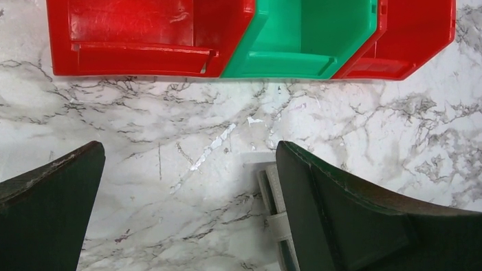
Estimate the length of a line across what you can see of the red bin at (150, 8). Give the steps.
Physical span ≈ 12.0 cm
Edge pixels: (47, 9), (254, 9)
Span in the image = 254 - 47 = 207 px
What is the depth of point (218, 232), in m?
0.284
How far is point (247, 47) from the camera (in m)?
0.217
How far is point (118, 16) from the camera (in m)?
0.229
